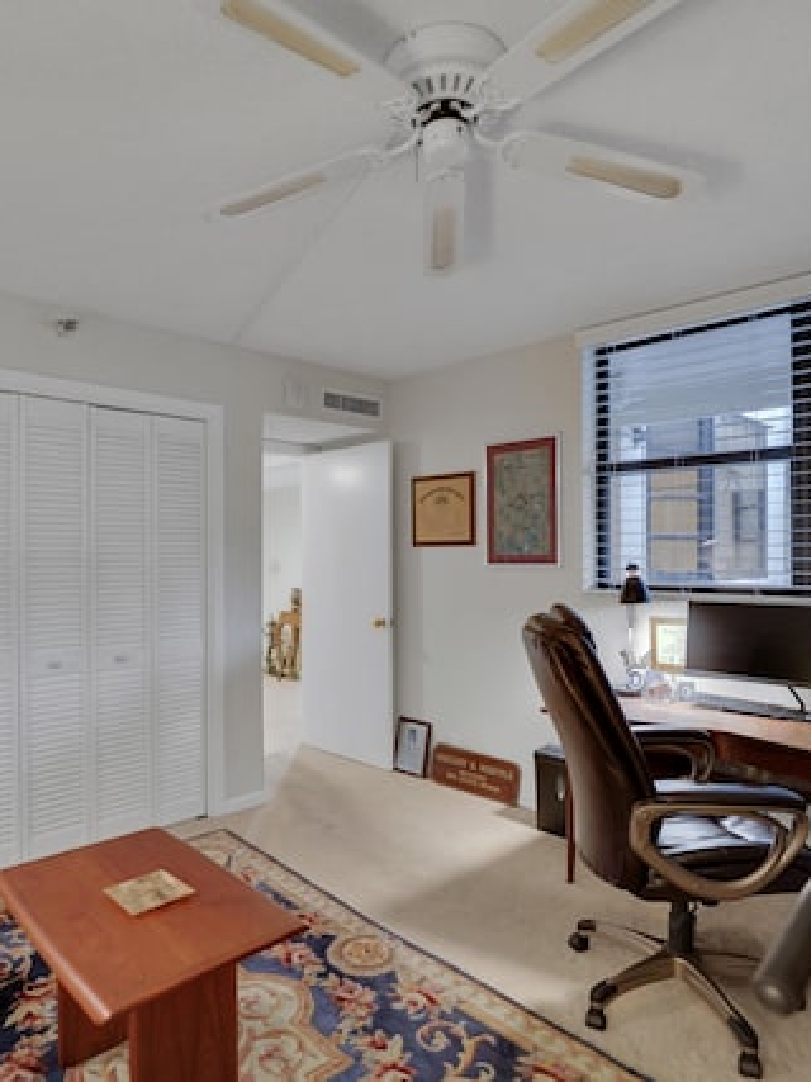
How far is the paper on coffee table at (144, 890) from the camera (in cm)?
194.1
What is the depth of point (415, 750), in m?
4.367
